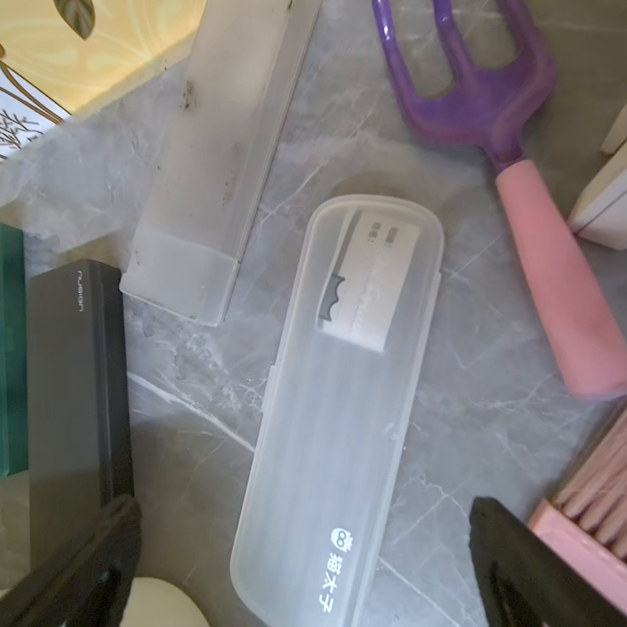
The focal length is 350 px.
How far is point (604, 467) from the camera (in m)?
0.15
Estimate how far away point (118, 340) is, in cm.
25.6
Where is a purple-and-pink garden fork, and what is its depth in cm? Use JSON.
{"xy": [492, 108], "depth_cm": 17.9}
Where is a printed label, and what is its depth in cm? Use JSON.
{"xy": [374, 288], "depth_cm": 19.9}
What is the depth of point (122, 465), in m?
0.24
